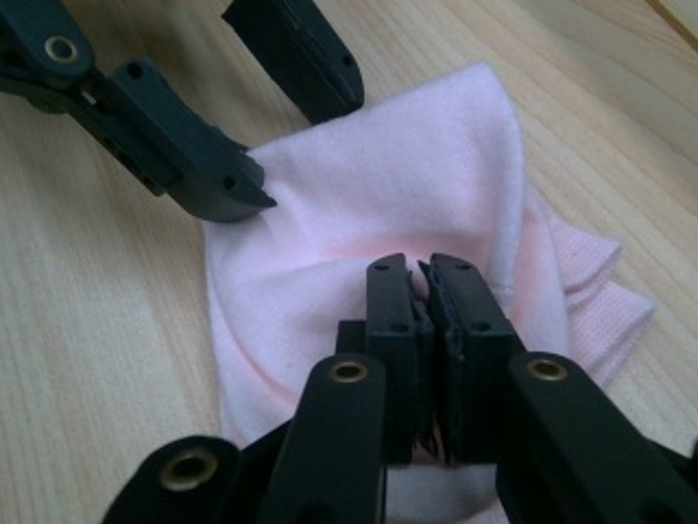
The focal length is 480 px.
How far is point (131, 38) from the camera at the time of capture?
0.163 m

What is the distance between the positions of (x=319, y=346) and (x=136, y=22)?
0.138 metres

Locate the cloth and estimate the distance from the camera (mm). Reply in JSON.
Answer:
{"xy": [395, 197], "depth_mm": 100}

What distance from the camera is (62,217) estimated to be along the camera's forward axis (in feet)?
0.442

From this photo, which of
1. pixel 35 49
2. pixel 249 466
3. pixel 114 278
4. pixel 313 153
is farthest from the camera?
pixel 114 278

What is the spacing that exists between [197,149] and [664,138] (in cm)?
13.1

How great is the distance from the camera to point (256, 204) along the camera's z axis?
10.7cm

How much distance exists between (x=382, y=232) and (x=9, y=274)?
0.100 metres

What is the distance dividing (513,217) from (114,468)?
0.102 metres

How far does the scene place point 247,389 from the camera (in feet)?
0.320

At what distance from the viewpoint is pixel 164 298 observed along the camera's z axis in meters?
0.123

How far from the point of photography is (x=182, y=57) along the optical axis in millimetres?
158

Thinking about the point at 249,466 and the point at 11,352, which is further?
the point at 11,352

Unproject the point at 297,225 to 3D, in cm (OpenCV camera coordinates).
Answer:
(-1.1, -0.8, 10.8)

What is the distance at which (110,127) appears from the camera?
0.101 m

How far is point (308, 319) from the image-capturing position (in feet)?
0.323

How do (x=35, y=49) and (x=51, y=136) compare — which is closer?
(x=35, y=49)

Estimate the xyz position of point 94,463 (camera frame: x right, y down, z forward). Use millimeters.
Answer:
(-56, 45, 108)
